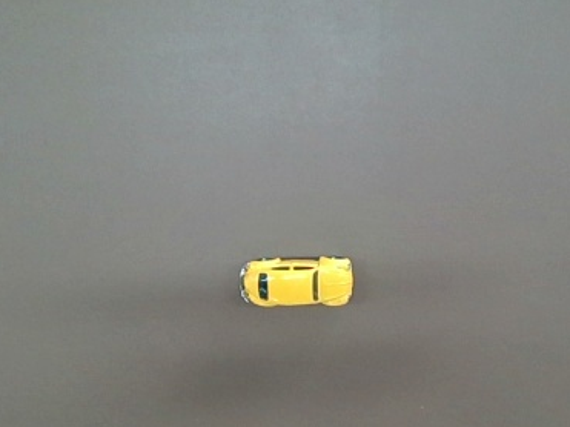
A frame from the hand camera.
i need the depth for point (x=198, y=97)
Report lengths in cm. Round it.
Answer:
approx. 58 centimeters
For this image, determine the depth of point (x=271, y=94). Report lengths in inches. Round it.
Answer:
approx. 23 inches
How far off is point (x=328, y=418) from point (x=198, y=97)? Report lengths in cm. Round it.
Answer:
approx. 35 centimeters
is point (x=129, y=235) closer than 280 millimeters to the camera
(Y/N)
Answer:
N
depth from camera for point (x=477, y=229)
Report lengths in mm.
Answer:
approx. 586 millimeters
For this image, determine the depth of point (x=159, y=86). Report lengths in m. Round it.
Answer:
approx. 0.58 meters
